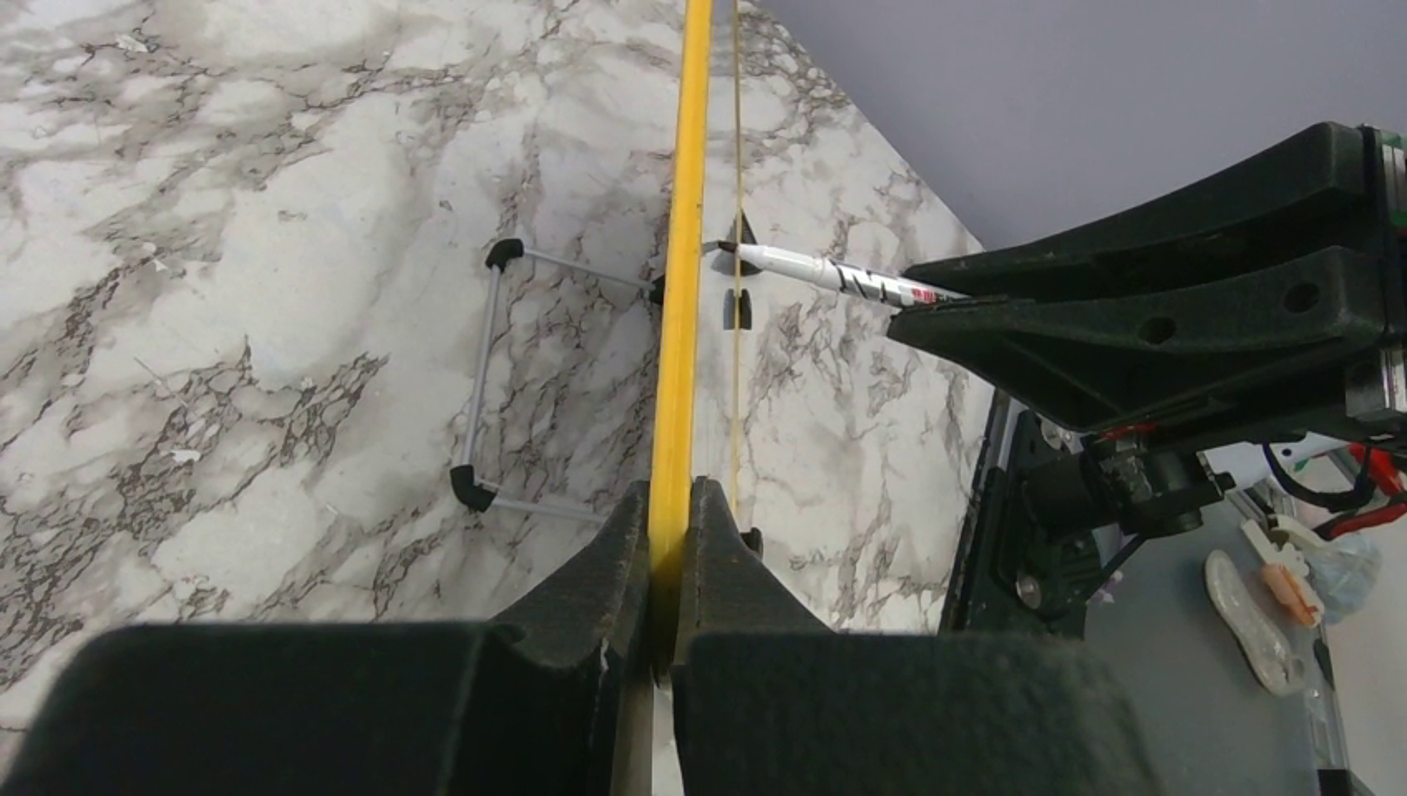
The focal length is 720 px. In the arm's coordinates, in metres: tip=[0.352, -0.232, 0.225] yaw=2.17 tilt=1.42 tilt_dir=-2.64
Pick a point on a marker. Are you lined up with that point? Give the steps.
Marker: pixel (886, 289)
Where the gripper would land if it went straight down: (422, 658)
Offset right in the picture ≈ 0.082 m
Offset up in the picture ≈ 0.093 m
Picture right, in the arm's axes = (cos(yaw), sin(yaw)) = (cos(2.17), sin(2.17)) = (-0.564, 0.826)
Picture up, in the arm's axes = (-sin(yaw), cos(yaw)) = (-0.826, -0.564)
Move = offset right × picture right + offset up × picture up = 0.082 × (-0.564, 0.826) + 0.093 × (-0.826, -0.564) = (-0.123, 0.015) m
Goal = tip + move = (0.352, -0.232) + (-0.123, 0.015) = (0.229, -0.217) m
Length of the move = √((-0.123)² + 0.015²) = 0.124 m
Lined up (within 0.02 m)? 0.124 ≥ 0.02, so no
